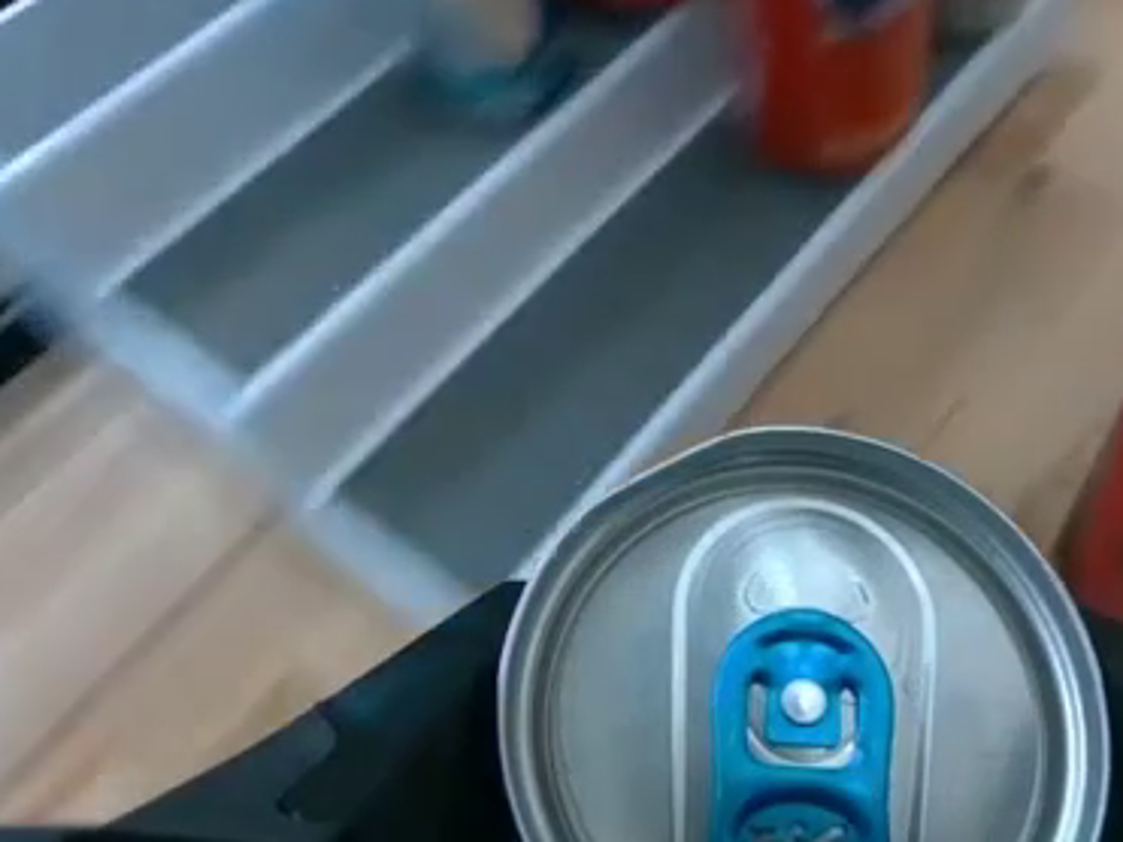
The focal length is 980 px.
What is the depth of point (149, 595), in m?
0.322
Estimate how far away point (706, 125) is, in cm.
35.9
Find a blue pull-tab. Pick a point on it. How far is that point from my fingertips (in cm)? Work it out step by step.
Where the fingertips would meet: at (777, 629), depth ≈ 11.0 cm
Blue pull-tab: at (803, 692), depth ≈ 7.9 cm
Ahead = object depth - fingertip depth = 7.9 - 11.0 = -3.1 cm
Right of the fingertips ≈ -0.1 cm
Down from the fingertips ≈ 0.0 cm
Distance = √(ahead² + right² + down²) = √((-3.1)² + (-0.1)² + 0.0²) = 3.1 cm
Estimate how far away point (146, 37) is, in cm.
29.6
